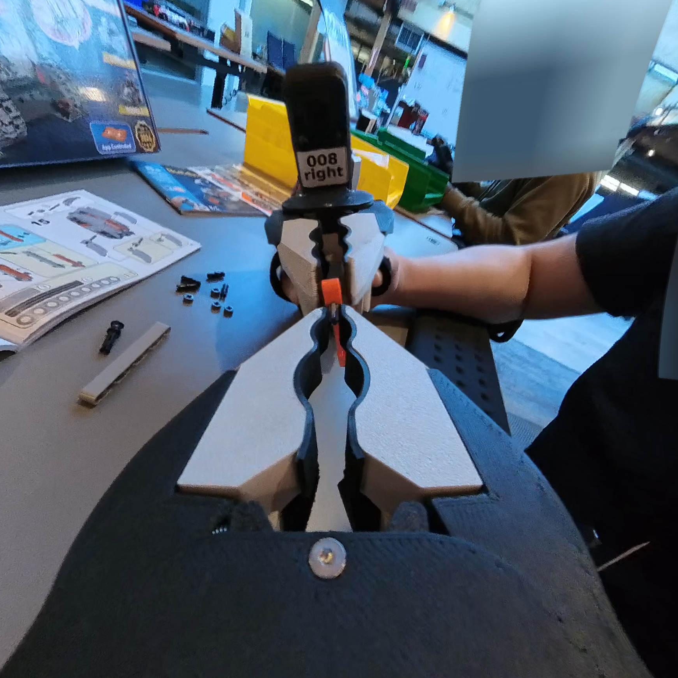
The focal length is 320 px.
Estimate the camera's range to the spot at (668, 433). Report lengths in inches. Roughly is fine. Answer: Depth: 8 inches.
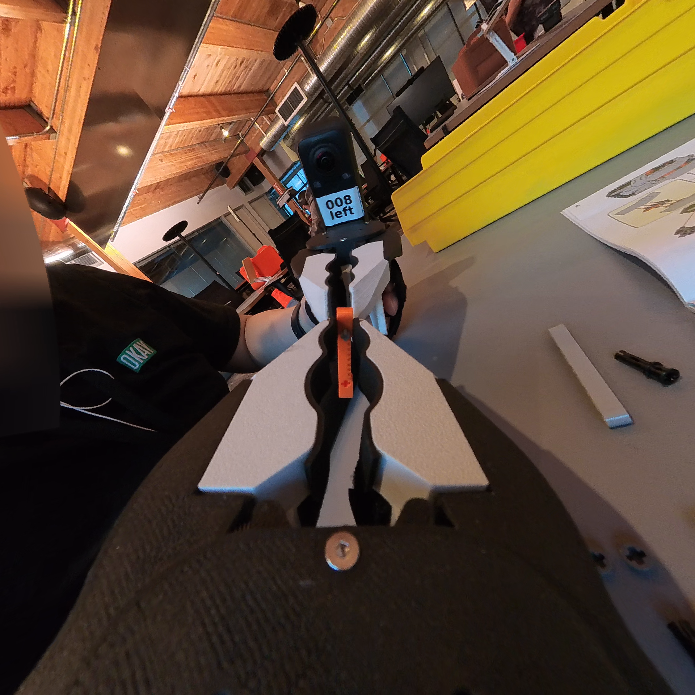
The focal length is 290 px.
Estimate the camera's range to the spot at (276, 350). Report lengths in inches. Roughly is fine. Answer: Depth: 16 inches.
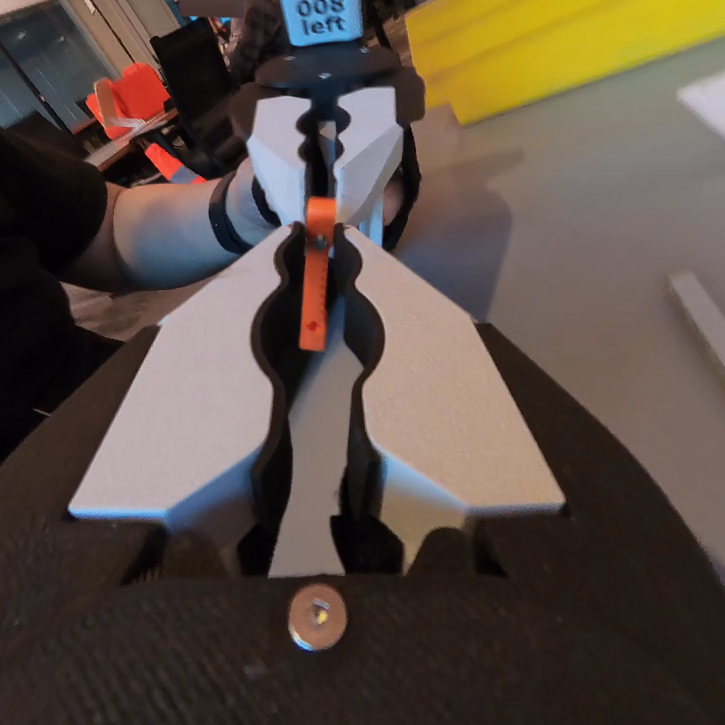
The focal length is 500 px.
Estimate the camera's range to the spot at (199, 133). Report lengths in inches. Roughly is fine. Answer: Depth: 84 inches.
